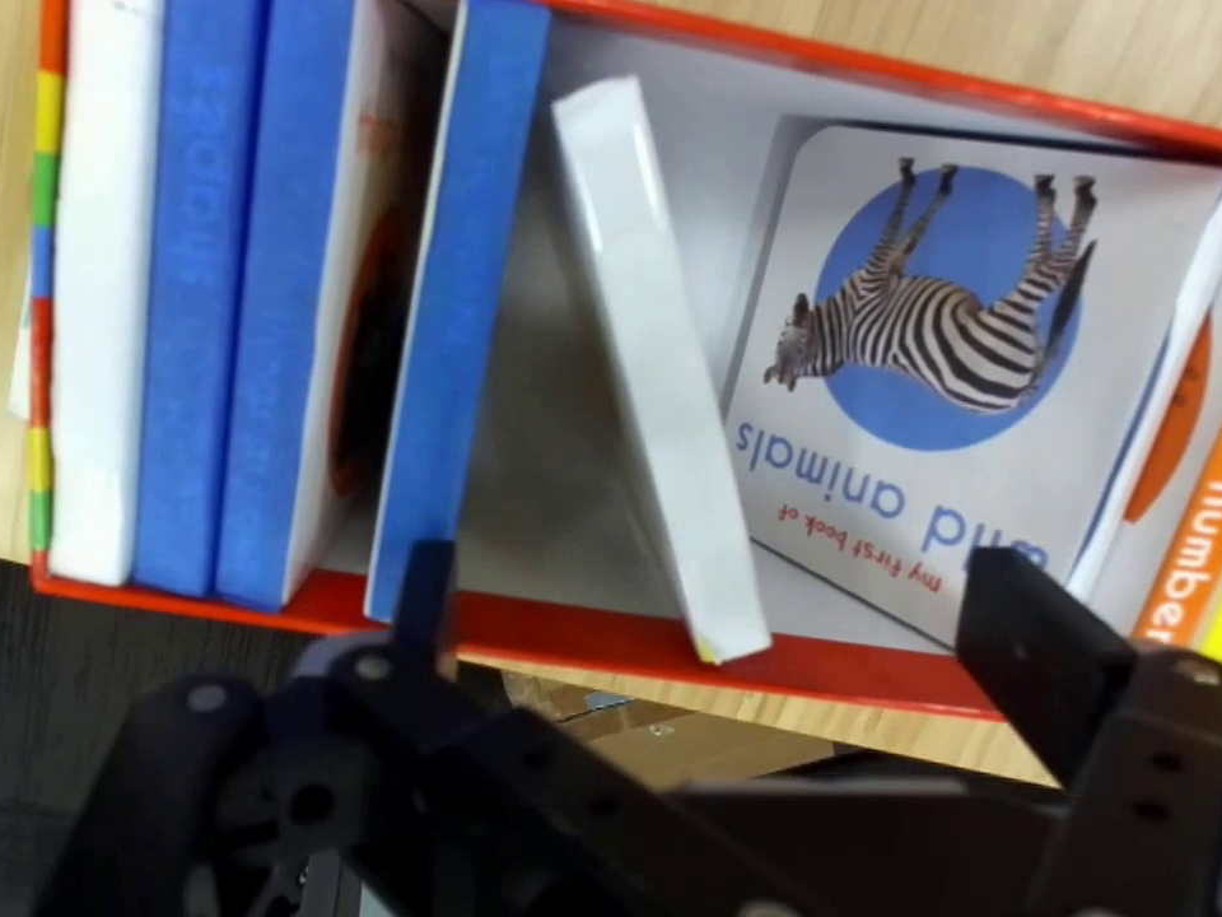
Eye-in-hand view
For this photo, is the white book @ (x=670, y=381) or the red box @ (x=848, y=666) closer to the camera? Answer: white book
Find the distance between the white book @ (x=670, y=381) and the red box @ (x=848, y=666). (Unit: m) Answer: 0.07
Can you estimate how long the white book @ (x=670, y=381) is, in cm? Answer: 10
